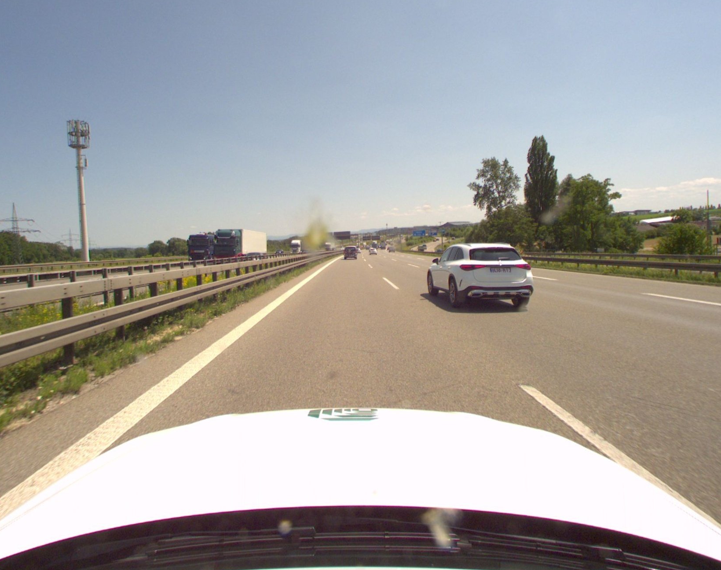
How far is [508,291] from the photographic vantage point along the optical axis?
29.9 feet

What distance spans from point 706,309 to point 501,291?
5189 mm

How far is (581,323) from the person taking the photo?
28.6 ft

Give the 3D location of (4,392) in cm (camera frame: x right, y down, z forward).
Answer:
(-361, 106, 422)

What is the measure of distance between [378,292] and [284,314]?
17.2ft

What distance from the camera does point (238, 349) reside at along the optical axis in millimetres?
6568

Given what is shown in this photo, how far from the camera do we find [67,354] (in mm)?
5777

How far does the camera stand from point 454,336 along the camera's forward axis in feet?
24.6

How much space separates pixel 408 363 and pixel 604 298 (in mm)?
9357

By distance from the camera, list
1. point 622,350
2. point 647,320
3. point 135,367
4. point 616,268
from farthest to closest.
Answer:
1. point 616,268
2. point 647,320
3. point 622,350
4. point 135,367

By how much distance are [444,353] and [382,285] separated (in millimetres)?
11668

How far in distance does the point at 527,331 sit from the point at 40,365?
7514mm

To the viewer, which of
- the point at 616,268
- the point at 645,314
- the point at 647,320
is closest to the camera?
the point at 647,320

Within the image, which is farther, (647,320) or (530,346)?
(647,320)

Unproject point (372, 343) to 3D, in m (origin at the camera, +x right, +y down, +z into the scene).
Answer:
(0.17, 0.91, 6.90)

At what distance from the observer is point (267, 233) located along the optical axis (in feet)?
202

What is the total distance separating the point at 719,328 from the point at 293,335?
7.64 metres

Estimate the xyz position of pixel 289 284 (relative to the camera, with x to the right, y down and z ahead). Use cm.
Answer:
(-317, -6, 1852)

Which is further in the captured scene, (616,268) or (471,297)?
(616,268)

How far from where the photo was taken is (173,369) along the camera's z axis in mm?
5462

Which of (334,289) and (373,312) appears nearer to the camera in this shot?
(373,312)

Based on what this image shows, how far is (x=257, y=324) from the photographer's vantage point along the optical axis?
8.72 meters

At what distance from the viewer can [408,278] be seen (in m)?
21.4
